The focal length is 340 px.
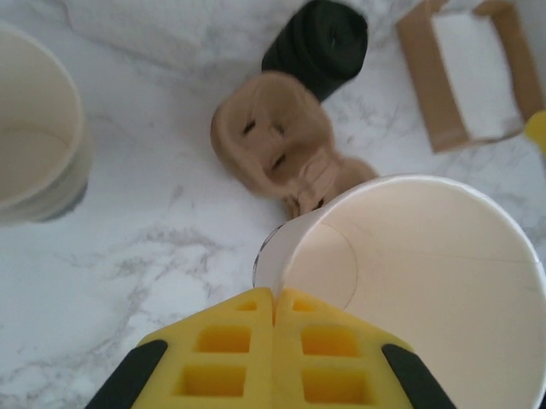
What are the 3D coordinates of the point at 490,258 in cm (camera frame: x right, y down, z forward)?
(7.4, 1.9, 11.2)

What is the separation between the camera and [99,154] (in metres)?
0.303

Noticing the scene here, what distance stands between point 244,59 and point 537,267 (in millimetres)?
353

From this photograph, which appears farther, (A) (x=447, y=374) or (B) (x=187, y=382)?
(A) (x=447, y=374)

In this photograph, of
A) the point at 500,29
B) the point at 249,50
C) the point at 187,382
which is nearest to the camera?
the point at 187,382

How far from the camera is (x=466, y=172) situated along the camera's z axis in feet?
1.663

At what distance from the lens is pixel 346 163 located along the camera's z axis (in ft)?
1.088

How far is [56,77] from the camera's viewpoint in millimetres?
159

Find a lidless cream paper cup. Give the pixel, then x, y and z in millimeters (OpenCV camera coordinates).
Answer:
[427, 273], at (66, 30, 141)

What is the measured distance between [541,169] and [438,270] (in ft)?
2.045

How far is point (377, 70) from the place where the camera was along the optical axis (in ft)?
1.517

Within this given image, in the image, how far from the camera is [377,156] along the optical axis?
17.23 inches

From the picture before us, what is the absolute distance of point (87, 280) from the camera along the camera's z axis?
0.285m

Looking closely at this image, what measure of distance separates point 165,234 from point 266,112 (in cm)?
15.7

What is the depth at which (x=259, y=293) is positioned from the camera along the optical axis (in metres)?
0.086

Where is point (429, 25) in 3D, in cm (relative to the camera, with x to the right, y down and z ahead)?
(21.0, -23.7, 44.0)

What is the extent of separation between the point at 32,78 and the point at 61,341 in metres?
0.210

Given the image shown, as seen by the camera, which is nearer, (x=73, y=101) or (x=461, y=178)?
(x=73, y=101)
